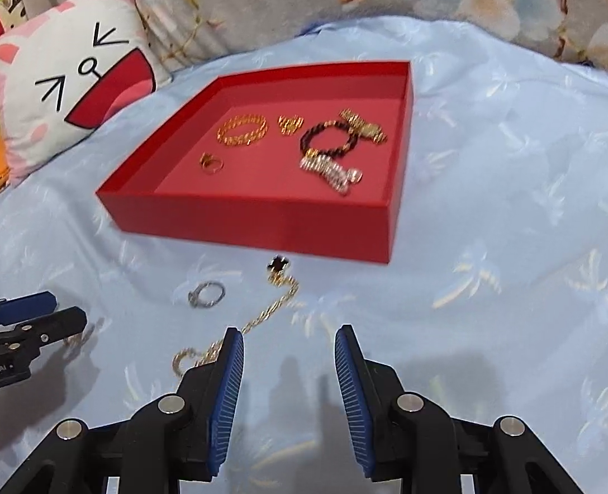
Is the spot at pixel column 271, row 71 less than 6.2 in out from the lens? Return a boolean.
false
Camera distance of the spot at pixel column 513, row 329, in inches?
6.5
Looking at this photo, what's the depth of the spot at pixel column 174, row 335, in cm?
20.5
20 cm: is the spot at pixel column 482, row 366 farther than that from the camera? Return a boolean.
false
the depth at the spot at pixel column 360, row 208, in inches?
7.3
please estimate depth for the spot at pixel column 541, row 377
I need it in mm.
141
